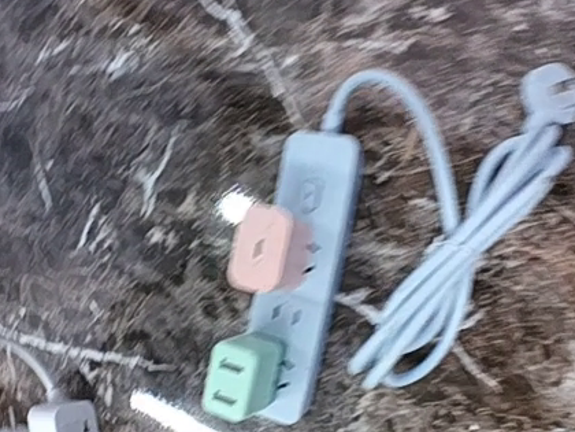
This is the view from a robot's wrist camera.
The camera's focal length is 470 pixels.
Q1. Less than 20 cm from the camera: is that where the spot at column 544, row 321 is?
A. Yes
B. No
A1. B.

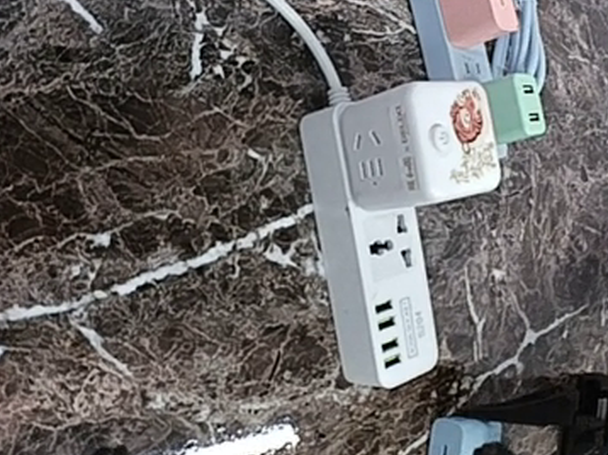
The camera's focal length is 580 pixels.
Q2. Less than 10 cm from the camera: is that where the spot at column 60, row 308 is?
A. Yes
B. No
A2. B.

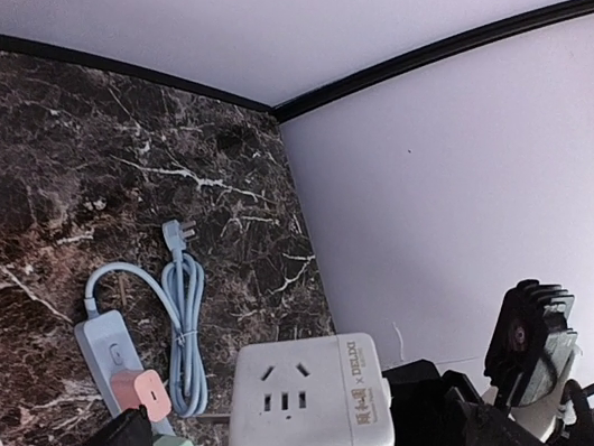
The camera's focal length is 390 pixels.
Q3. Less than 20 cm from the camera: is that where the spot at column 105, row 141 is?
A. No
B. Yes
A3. A.

